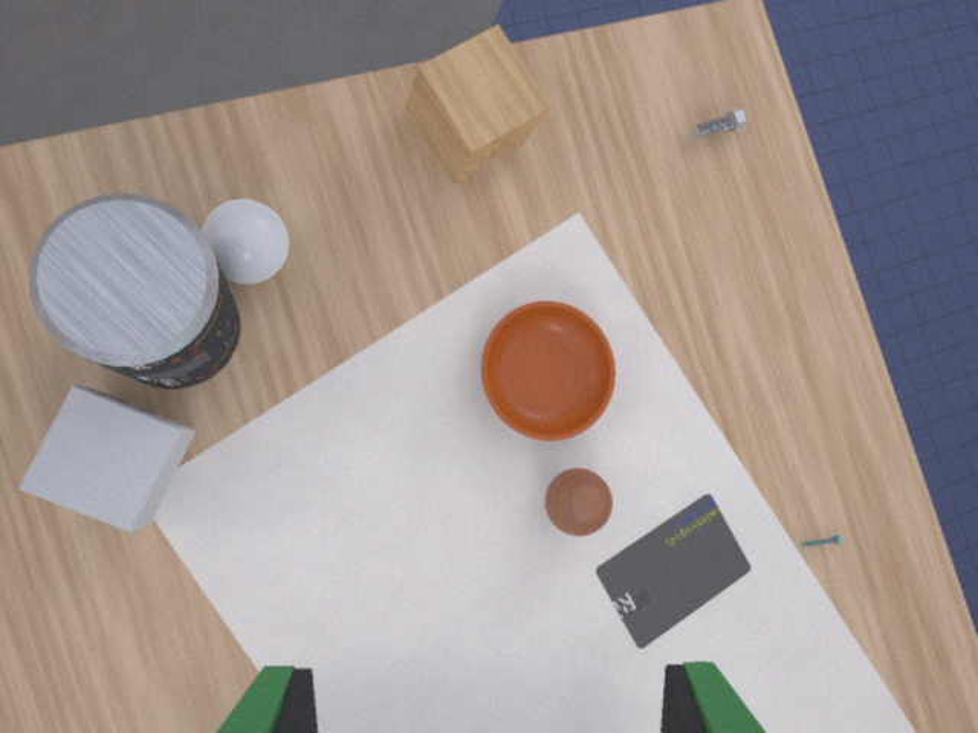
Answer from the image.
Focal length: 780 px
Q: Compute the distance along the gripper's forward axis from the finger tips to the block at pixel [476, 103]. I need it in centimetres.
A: about 34.6 centimetres
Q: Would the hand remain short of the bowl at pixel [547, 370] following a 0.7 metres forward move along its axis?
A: nope
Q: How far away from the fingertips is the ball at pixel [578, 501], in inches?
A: about 12.5 inches
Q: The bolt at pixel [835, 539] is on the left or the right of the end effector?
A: right
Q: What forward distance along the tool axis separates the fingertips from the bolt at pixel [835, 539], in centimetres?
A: about 34.2 centimetres
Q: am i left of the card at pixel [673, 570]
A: yep
